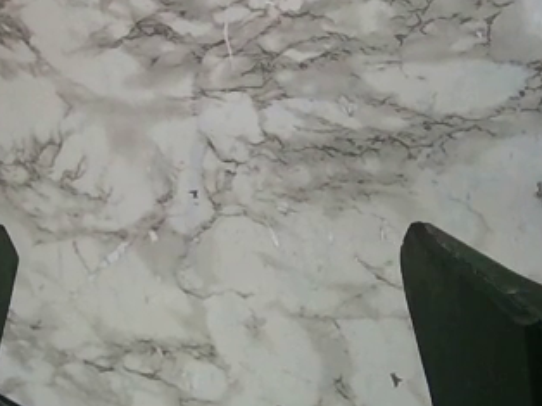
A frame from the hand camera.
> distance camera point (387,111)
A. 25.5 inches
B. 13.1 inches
B
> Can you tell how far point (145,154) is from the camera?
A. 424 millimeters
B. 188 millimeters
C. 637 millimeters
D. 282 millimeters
A
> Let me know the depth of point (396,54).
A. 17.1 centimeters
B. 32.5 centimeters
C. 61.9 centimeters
B
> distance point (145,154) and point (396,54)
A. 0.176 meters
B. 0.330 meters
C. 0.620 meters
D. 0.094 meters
A
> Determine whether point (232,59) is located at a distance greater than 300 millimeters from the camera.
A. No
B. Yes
B
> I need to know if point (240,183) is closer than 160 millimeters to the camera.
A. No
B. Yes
A
